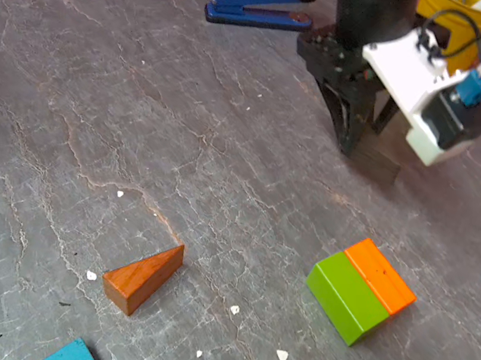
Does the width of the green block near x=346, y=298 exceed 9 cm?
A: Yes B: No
B: No
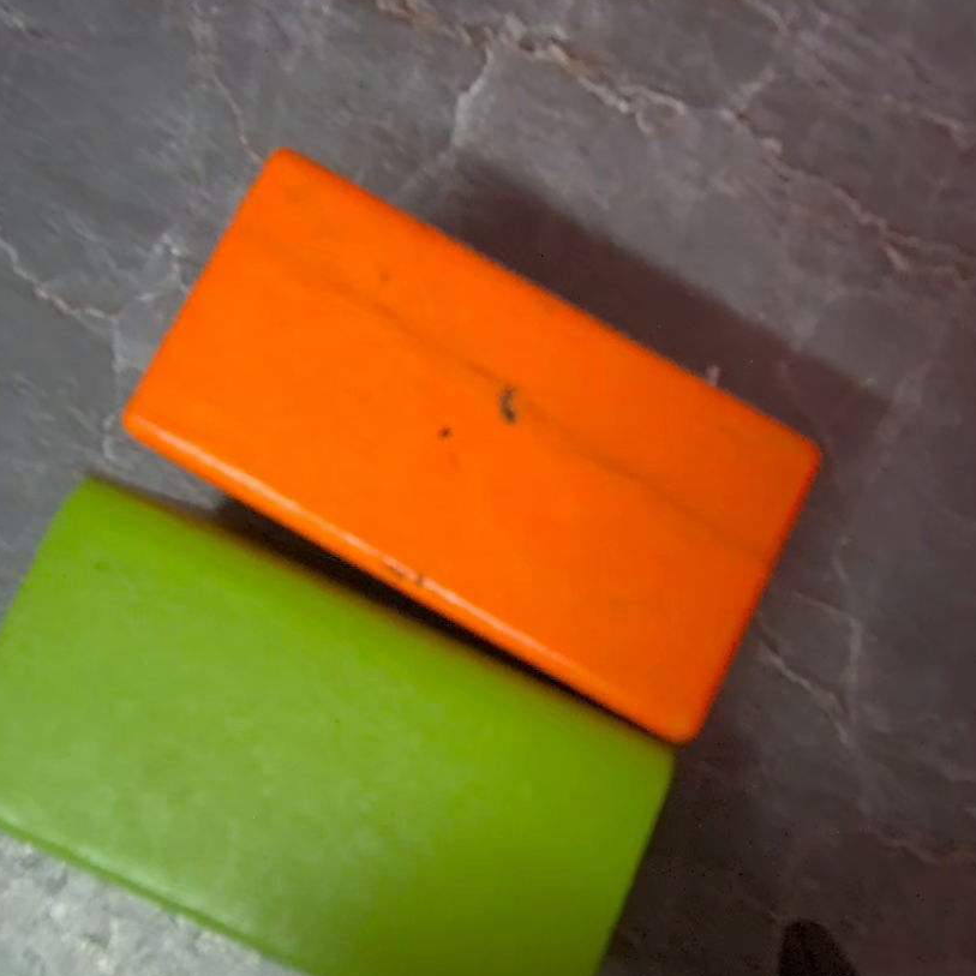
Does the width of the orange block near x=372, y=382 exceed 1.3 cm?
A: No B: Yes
B: Yes
